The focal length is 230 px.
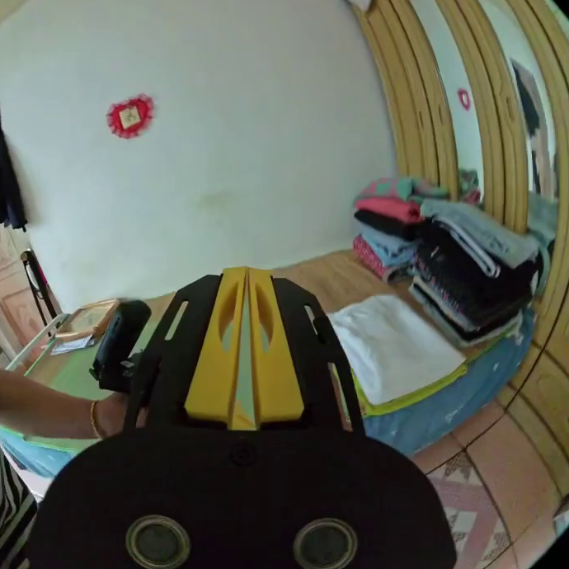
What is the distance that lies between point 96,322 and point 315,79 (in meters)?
2.296

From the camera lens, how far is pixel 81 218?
48.60 inches

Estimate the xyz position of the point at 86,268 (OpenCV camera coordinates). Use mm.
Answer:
(-1537, -121, 1389)

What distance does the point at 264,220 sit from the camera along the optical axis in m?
1.567

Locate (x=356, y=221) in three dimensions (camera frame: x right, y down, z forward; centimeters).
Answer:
(52.5, -44.4, 160.5)

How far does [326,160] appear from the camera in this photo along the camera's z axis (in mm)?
1485

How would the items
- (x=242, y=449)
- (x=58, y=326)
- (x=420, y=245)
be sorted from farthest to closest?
1. (x=58, y=326)
2. (x=420, y=245)
3. (x=242, y=449)

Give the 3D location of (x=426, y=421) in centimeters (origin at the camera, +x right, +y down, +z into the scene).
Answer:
(53.0, 48.4, 67.7)

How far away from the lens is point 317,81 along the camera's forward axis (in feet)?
4.073

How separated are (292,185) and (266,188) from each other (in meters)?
0.178

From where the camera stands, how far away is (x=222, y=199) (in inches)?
57.05

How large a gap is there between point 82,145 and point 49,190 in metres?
0.454

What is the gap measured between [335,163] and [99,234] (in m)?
1.795

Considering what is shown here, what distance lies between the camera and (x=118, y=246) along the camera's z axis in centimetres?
139.7

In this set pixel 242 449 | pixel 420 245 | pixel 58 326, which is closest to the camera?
pixel 242 449

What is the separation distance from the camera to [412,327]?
84.1 centimetres

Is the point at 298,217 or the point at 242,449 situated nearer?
the point at 242,449

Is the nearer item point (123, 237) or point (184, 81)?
point (184, 81)

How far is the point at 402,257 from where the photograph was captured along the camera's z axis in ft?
3.905

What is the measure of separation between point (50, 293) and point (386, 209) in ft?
8.803

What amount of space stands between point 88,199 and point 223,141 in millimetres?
1064

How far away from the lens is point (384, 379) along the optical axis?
683mm

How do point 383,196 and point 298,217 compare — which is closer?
point 383,196
